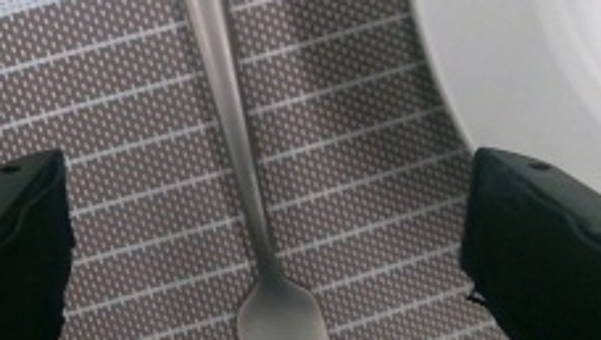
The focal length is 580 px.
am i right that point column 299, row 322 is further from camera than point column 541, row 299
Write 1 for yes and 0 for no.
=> 1
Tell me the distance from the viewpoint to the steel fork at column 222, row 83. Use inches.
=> 5.4
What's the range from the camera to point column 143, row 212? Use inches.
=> 5.6
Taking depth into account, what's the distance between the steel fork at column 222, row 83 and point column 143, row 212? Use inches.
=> 1.5
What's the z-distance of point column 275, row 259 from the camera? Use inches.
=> 5.9
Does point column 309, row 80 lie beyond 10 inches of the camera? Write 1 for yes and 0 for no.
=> 0
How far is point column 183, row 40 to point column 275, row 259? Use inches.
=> 2.4
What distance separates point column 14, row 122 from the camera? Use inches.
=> 5.1
